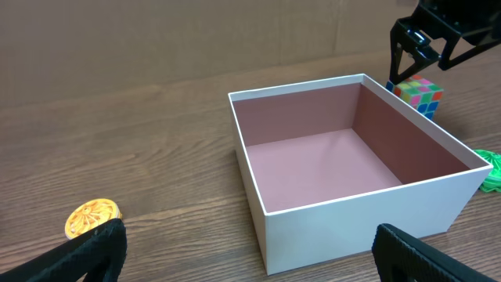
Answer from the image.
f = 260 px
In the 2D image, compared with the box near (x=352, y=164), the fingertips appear lower.
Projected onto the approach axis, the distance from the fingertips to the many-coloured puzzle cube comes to 29.8 cm.
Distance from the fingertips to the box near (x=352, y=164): 27.5 cm.
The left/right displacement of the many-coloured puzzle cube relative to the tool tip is 24.5 cm to the right.
